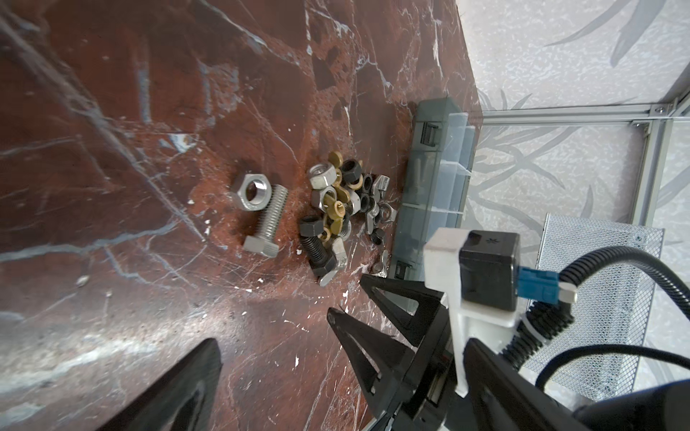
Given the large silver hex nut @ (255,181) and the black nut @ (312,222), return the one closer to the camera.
The large silver hex nut is the nearer one.

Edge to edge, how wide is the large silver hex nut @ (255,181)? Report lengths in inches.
1.1 in wide.

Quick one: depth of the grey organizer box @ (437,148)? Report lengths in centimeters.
Roughly 33.7 cm from the viewpoint.

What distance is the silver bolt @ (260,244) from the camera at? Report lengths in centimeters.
Roughly 16.6 cm.

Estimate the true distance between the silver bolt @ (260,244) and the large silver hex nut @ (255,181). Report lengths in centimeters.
Approximately 4.1 cm.

